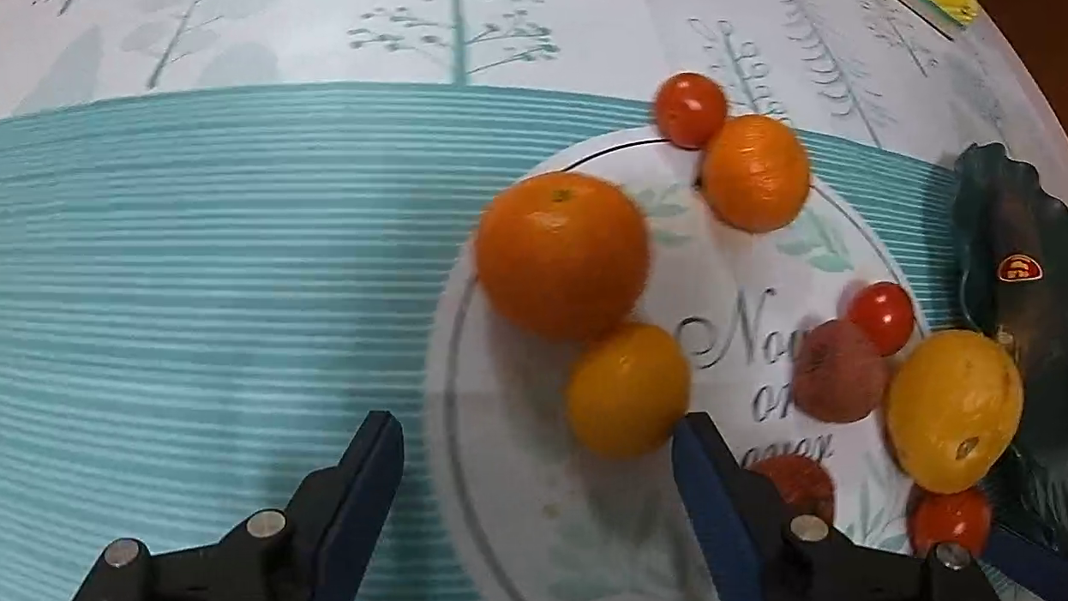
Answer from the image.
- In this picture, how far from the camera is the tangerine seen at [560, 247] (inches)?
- Roughly 4.6 in from the viewpoint.
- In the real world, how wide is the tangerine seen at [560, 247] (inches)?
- About 1.7 in, judging by the image.
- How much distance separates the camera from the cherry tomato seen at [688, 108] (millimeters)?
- About 171 mm.
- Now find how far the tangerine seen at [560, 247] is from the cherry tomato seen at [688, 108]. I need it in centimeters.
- Around 9.0 cm, point to point.
